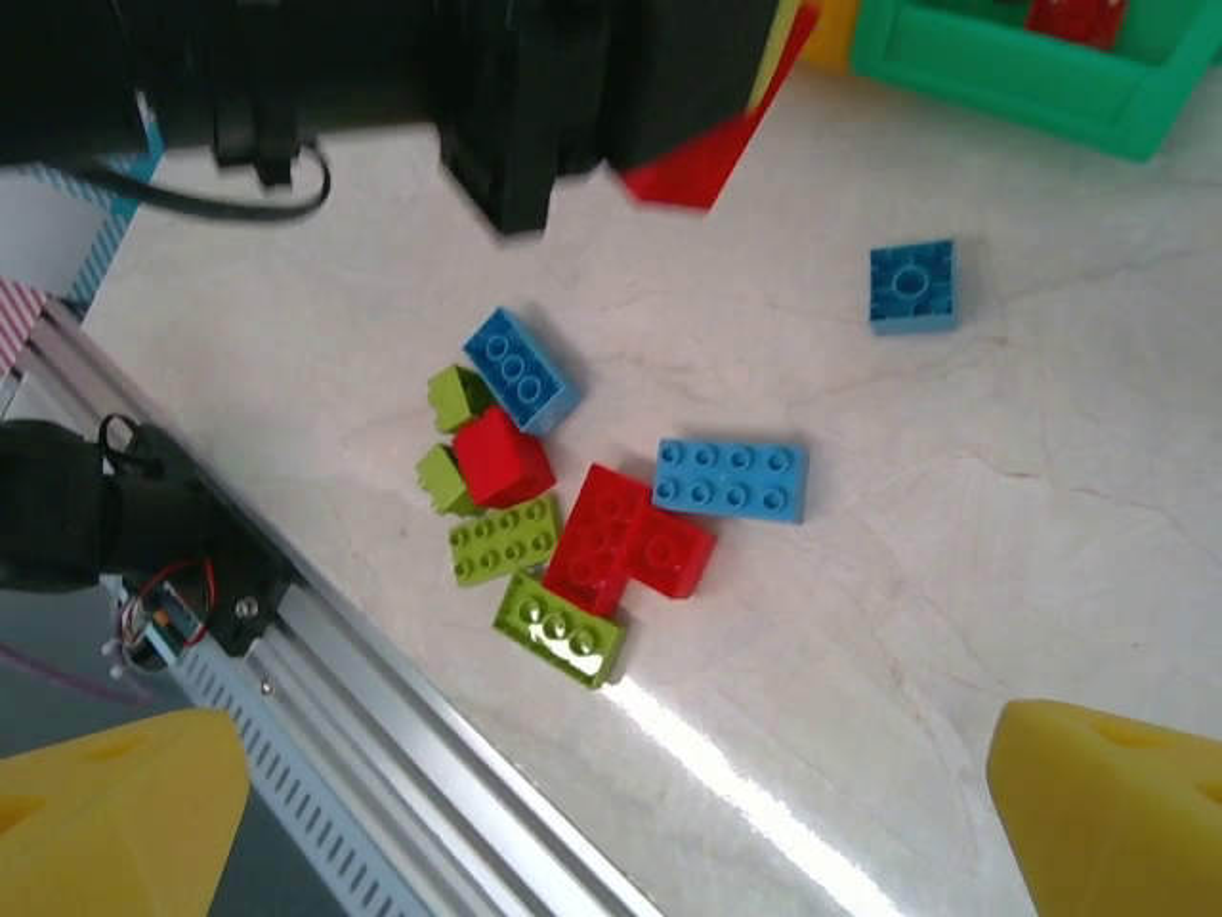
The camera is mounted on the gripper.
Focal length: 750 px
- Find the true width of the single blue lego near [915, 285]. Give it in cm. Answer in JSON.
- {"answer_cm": 3.3}
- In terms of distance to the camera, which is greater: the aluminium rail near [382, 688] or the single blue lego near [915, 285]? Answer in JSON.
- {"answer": "aluminium rail"}
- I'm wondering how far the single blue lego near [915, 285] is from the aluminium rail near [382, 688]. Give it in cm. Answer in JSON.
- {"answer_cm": 33.6}
